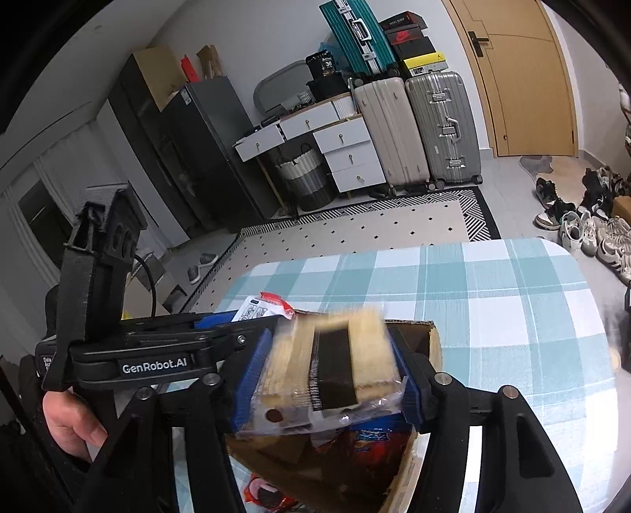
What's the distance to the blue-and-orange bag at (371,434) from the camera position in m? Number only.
0.189
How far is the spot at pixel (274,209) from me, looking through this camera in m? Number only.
2.174
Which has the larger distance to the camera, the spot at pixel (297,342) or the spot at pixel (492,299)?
spot at pixel (492,299)
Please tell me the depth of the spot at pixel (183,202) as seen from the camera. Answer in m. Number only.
2.395
